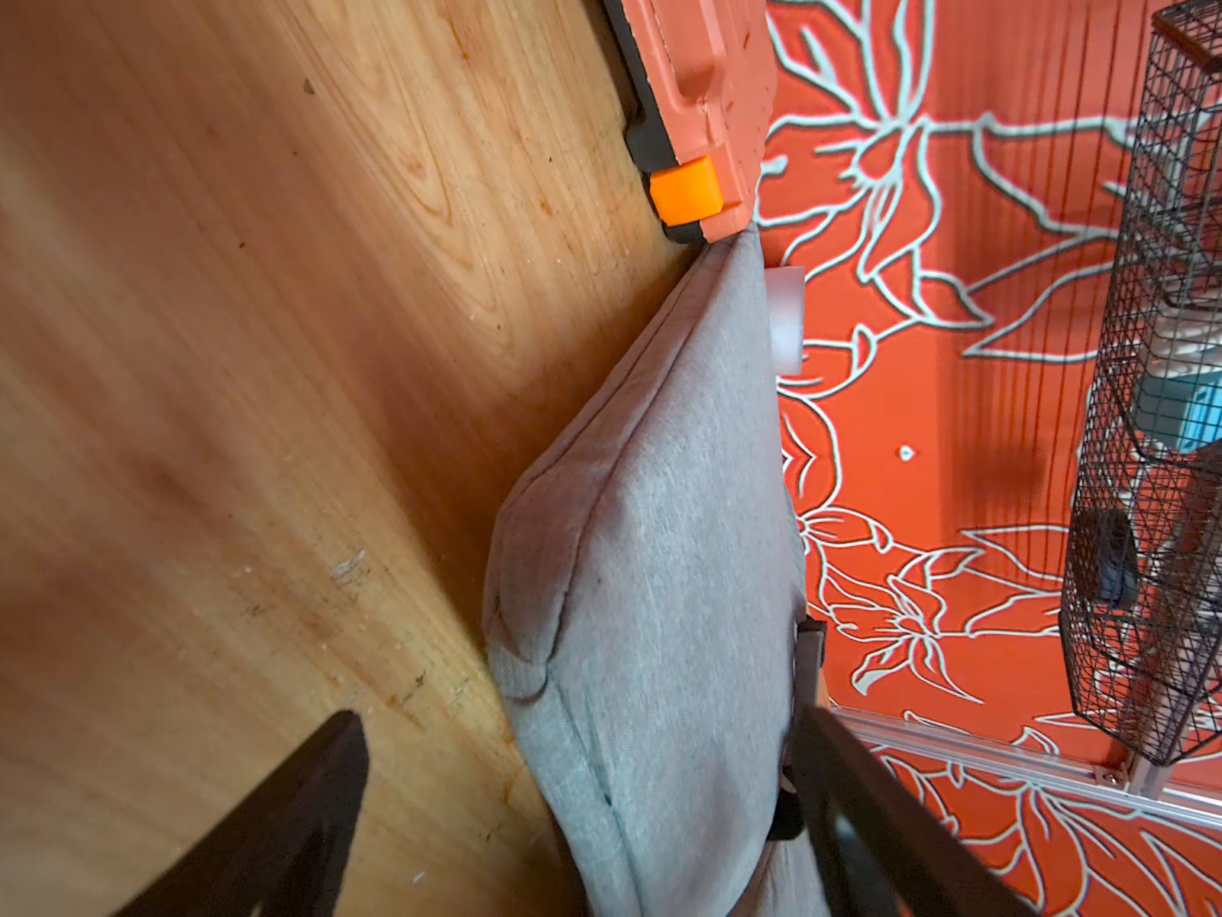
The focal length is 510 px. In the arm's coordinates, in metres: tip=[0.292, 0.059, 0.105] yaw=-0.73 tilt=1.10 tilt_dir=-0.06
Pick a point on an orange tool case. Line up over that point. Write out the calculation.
Orange tool case: pixel (698, 96)
Where the gripper would land: (307, 661)
Gap right in the picture ≈ 0.172 m
Gap up in the picture ≈ 0.250 m
Picture right, in the arm's axes = (cos(yaw), sin(yaw)) = (cos(-0.73), sin(-0.73)) = (0.745, -0.667)
Picture up, in the arm's axes = (-sin(yaw), cos(yaw)) = (0.667, 0.745)
Move = gap right × picture right + gap up × picture up = 0.172 × (0.745, -0.667) + 0.250 × (0.667, 0.745) = (0.295, 0.072) m
New position = tip + move = (0.292, 0.059) + (0.295, 0.072) = (0.587, 0.131) m
Length of the move = √(0.295² + 0.072²) = 0.304 m
Lined up to begin with (within 0.02 m)? 0.304 ≥ 0.02, so no
